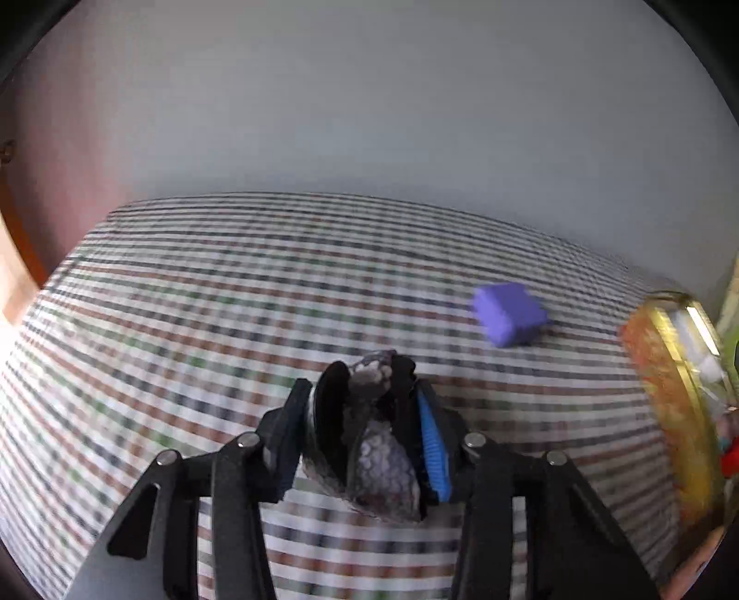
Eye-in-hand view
I'm trying to figure out if the spot at pixel (566,306) or the spot at pixel (140,459) is closer to the camera. Which?
the spot at pixel (140,459)
farther from camera: the spot at pixel (382,286) or the spot at pixel (464,148)?
the spot at pixel (464,148)
Depth reading at the spot at pixel (172,373)? Don't use digits.
thirteen centimetres
camera to the spot at pixel (567,448) distance pls
Don't use digits.
eleven centimetres
Give an estimate of the distance between the spot at pixel (464,148) and the spot at pixel (382,286). Don't use digits.
nineteen centimetres
Report the depth value at the spot at pixel (402,120). Don't use digits.
twenty-three centimetres
Estimate how far the spot at pixel (140,459) lies from the spot at pixel (402,120) in the physical scene. Don't use digits.
thirty-three centimetres
